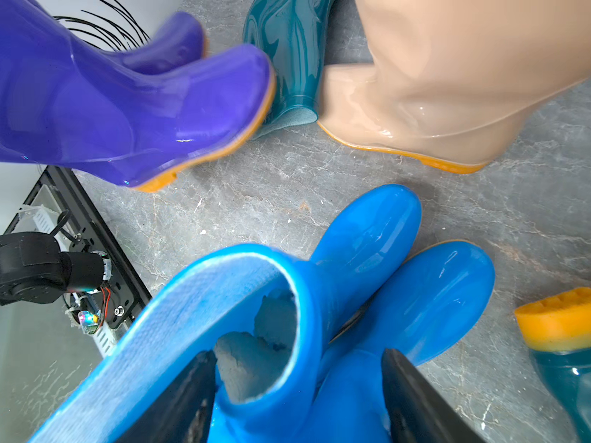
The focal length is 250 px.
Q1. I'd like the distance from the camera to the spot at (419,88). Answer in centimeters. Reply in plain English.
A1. The z-distance from the camera to the spot at (419,88) is 18.8 cm.

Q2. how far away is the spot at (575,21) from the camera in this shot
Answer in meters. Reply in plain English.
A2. Along the camera's viewing axis, the spot at (575,21) is 0.110 m out.

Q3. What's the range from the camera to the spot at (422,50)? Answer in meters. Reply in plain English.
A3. The spot at (422,50) has a depth from the camera of 0.153 m.

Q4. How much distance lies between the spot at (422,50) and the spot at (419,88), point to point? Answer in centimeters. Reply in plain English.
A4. The vector from the spot at (422,50) to the spot at (419,88) has a length of 3.9 cm.

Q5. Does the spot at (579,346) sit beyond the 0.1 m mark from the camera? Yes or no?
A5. Yes

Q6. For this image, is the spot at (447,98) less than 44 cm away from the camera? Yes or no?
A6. Yes

